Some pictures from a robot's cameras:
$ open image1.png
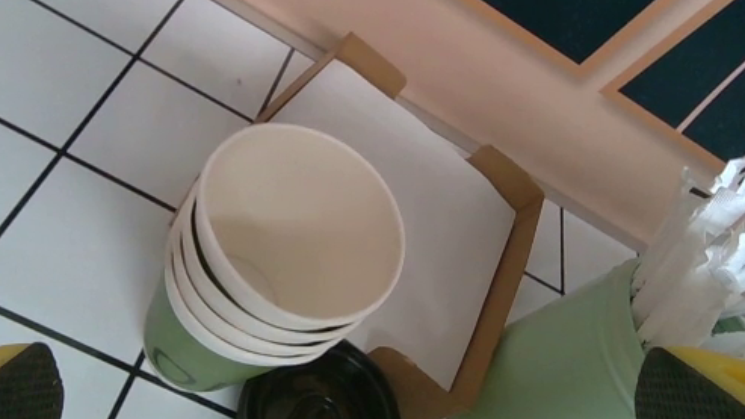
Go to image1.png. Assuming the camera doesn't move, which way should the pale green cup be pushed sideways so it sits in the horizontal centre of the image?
left
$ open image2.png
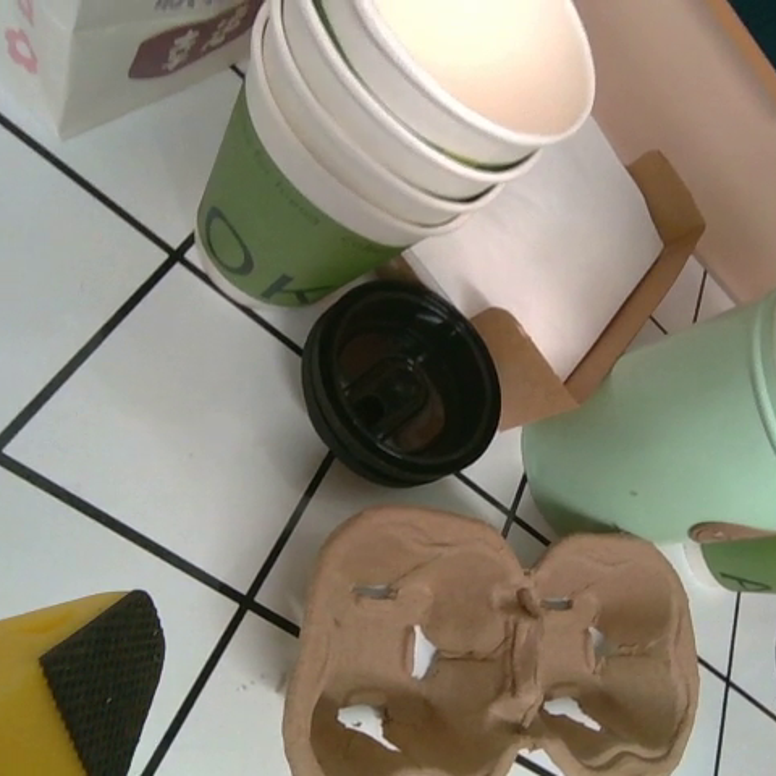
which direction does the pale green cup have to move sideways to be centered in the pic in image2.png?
left
